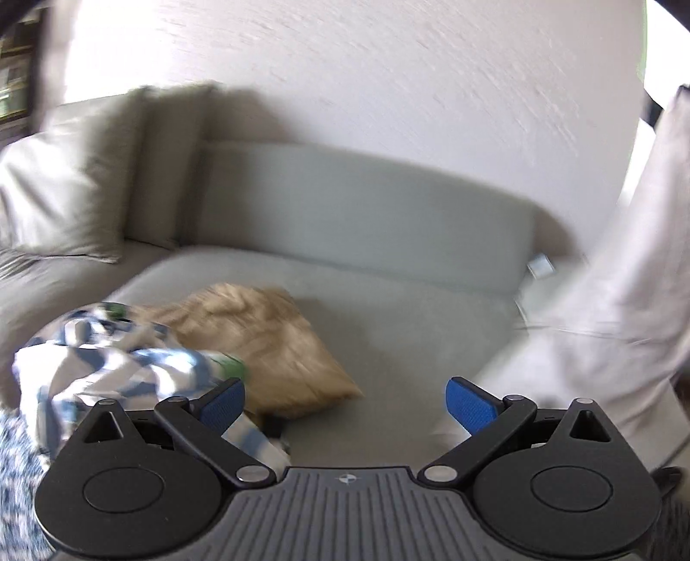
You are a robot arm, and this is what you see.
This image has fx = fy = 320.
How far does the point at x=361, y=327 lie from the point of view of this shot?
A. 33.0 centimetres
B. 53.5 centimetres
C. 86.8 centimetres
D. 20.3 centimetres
B.
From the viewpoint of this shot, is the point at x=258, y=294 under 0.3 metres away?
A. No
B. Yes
A.
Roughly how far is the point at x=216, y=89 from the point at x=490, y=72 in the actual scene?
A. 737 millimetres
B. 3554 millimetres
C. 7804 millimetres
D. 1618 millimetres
A.
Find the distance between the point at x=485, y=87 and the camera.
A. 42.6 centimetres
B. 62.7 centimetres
B.
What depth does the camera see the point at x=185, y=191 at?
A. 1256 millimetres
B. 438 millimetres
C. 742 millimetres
C.
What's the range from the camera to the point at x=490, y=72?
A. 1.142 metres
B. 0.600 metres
B.
